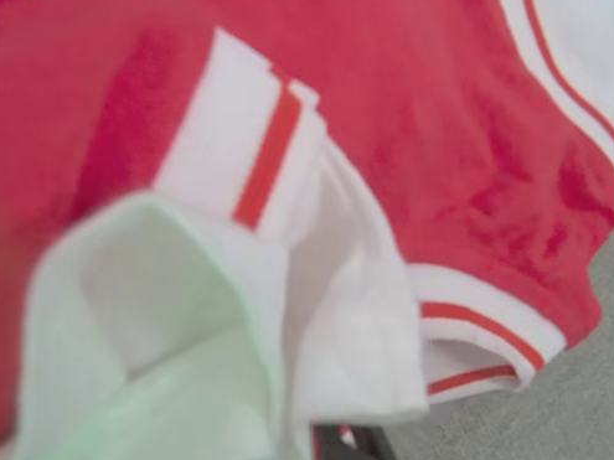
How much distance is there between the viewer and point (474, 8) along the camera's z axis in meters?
0.16

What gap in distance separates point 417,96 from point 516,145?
0.03 m

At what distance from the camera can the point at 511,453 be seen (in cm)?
18.0

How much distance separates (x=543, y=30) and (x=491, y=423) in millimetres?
112

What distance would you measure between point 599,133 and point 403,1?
0.07 meters

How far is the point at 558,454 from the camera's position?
18.9cm

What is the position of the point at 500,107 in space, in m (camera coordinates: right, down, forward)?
(0.049, -0.031, 0.160)

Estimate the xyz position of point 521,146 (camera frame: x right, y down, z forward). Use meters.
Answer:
(0.055, -0.021, 0.160)

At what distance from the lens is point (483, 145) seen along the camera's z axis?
15.8 centimetres

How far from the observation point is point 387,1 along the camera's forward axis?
0.15 m

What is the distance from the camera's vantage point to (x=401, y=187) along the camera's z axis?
0.14m

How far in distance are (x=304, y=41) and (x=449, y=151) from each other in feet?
0.14

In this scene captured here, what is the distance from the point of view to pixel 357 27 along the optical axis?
0.473ft

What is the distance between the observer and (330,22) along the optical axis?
0.14 meters

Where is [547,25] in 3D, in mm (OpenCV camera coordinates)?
(66, -56, 171)

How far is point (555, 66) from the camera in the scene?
6.74 inches
